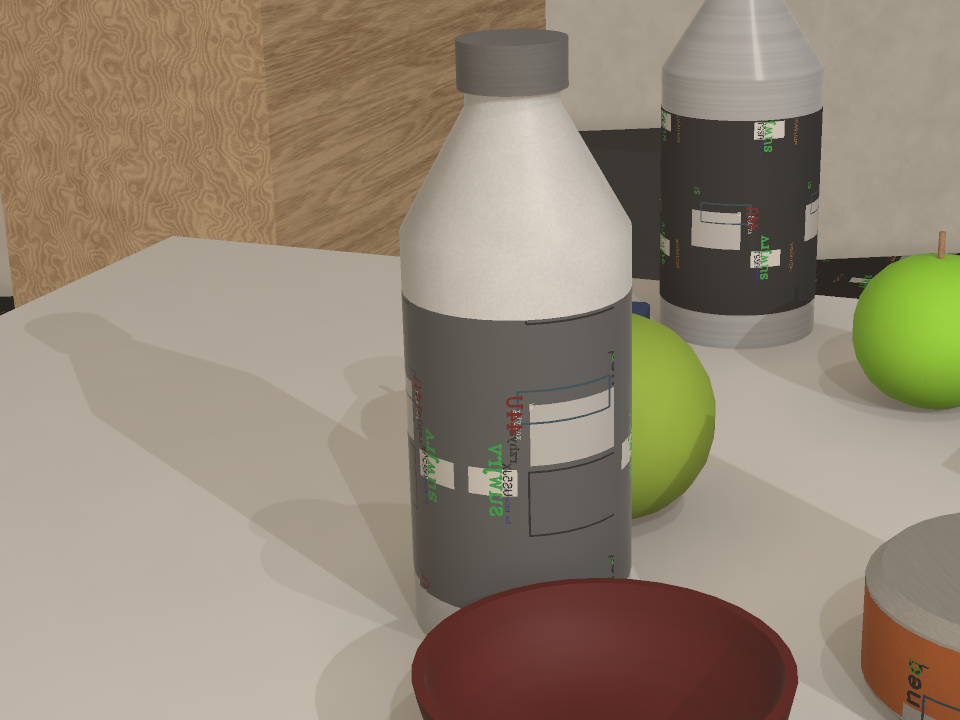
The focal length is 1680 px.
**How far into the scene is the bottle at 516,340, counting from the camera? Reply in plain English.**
I'd say 438 mm.

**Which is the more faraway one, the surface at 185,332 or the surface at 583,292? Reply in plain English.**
I think the surface at 185,332.

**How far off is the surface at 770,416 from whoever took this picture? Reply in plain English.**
Close to 641 mm.

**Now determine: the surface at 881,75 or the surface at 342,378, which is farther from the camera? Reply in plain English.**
The surface at 881,75, by depth.

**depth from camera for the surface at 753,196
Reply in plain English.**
Maybe 693 mm.

